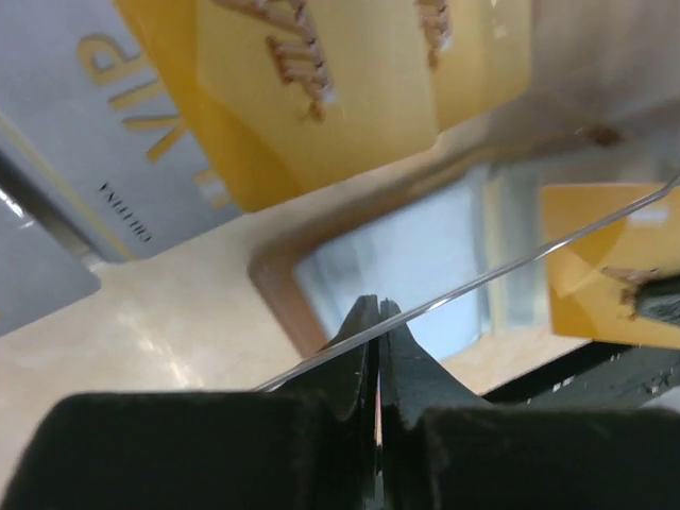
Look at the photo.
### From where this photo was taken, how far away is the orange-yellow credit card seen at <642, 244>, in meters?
Looks like 0.126 m.

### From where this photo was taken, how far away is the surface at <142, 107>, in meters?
Looks like 0.096 m.

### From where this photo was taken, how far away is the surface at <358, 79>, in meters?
Looks like 0.103 m.

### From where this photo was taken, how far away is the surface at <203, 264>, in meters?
Looks like 0.142 m.

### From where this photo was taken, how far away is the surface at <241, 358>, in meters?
Looks like 0.174 m.

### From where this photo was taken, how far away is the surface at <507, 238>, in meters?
Looks like 0.163 m.

